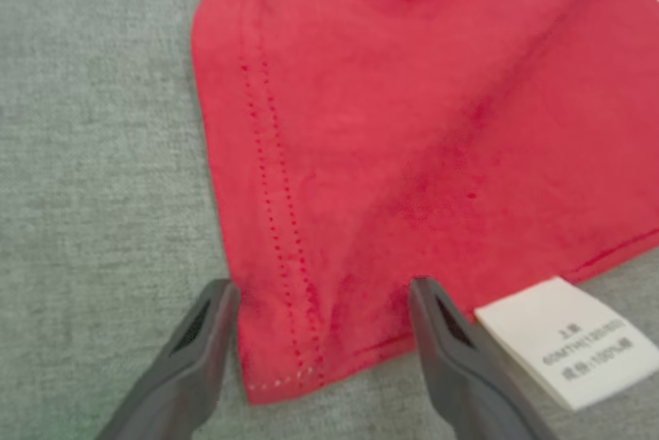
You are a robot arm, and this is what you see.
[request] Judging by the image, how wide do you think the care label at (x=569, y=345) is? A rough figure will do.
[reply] 3 centimeters
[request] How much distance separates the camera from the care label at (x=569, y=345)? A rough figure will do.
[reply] 9 centimeters
